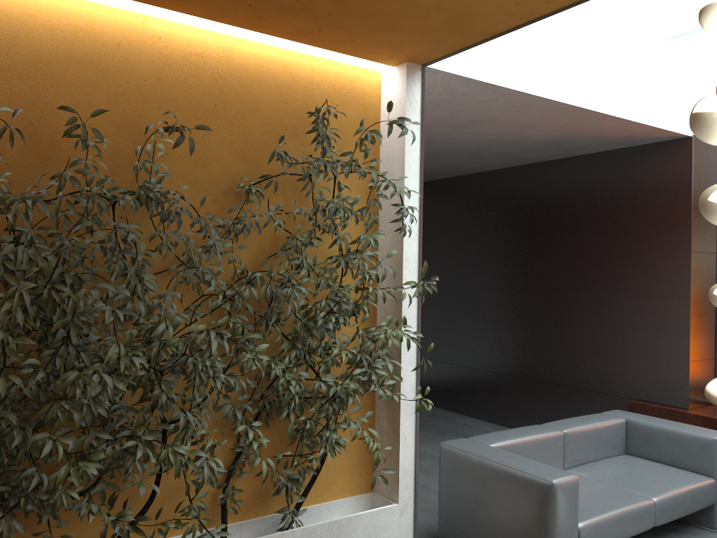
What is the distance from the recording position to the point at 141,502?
3.05m

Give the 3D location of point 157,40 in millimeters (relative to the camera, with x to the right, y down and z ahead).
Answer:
(-999, -1134, 3081)

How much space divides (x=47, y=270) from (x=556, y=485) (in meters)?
2.70

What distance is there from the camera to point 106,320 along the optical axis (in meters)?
2.47

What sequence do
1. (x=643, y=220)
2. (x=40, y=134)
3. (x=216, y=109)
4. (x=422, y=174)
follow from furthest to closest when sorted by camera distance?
(x=643, y=220) → (x=422, y=174) → (x=216, y=109) → (x=40, y=134)

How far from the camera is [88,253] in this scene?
291 cm

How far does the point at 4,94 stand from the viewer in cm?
271

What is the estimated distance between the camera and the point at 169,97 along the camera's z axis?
10.2 ft

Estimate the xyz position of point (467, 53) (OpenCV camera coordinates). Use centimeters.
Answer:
(69, -136, 393)

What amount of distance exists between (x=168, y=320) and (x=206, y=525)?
123cm

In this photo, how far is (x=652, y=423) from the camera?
468 cm

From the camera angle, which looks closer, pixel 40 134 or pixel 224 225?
pixel 40 134

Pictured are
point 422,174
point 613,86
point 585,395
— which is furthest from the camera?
point 585,395

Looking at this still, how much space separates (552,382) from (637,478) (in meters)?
2.43

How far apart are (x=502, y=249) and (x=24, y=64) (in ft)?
18.1

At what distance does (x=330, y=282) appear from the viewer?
3655 mm

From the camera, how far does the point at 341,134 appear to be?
369cm

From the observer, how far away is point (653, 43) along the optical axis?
16.7 ft

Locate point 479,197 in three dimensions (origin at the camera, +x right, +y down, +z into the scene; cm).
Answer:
(147, -87, 756)

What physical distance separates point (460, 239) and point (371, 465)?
4.46m

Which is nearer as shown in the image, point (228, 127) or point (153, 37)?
point (153, 37)

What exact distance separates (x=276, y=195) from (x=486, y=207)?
4485mm

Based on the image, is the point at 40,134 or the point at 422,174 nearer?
the point at 40,134
